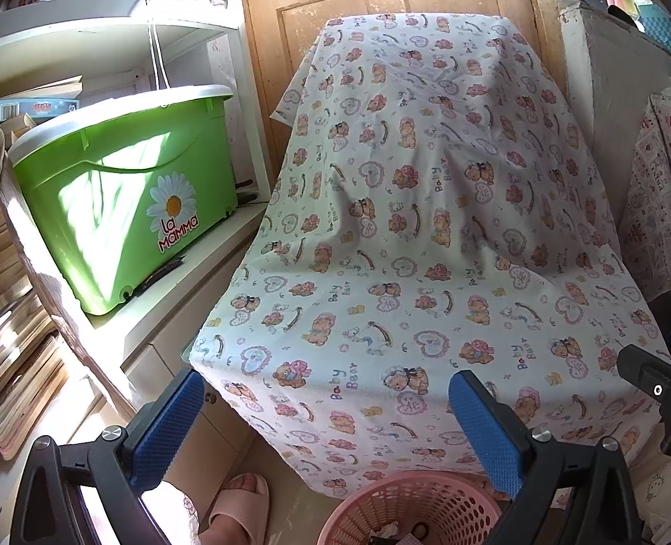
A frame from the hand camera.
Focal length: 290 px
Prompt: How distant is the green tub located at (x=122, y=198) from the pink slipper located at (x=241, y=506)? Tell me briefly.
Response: I get 55.6 cm.

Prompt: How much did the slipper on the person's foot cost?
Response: The photo cannot show its price.

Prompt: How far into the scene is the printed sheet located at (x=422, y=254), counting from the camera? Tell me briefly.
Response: Roughly 36.5 cm from the viewpoint.

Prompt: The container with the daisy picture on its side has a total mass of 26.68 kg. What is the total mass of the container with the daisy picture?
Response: 26.68 kg

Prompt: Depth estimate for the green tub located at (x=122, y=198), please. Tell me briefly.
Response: The green tub located at (x=122, y=198) sits about 30.9 cm away.

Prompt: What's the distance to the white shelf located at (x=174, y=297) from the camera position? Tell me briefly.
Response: Somewhere near 36.9 cm.

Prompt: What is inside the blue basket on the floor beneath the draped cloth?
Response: The basket is pink, not blue; it holds a few small items.

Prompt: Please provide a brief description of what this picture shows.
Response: The picture shows an indoor space with a patterned cloth draped over a sloping surface, a lidded container on a shelf, a basket on the floor and two grippers with blue pads in the foreground.

